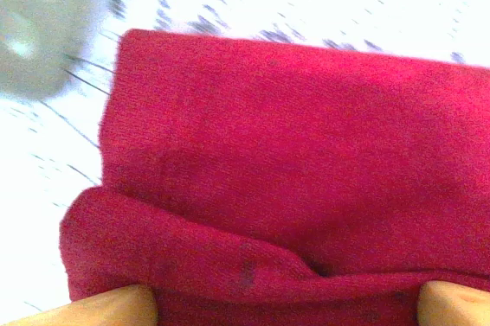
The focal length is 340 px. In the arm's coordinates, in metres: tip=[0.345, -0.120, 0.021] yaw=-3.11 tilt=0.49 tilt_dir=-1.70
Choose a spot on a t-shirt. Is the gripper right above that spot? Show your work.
T-shirt: at (329, 140)
Spot straight below the gripper: (286, 298)
Gap right in the picture ~ 0.012 m
Gap up in the picture ~ 0.044 m
Picture right, in the arm's axes = (cos(yaw), sin(yaw)) = (cos(-3.11), sin(-3.11)) = (-1.000, -0.032)
Picture up, in the arm's axes = (-sin(yaw), cos(yaw)) = (0.032, -1.000)
Move = gap right * picture right + gap up * picture up = 0.012 * (-1.000, -0.032) + 0.044 * (0.032, -1.000) = (-0.011, -0.044) m
Goal = tip + move = (0.345, -0.120) + (-0.011, -0.044) = (0.334, -0.164) m
Distance to move = sqrt((-0.011)**2 + (-0.044)**2) = 0.045 m
Lined up (within 0.02 m)? 0.045 >= 0.02, so no
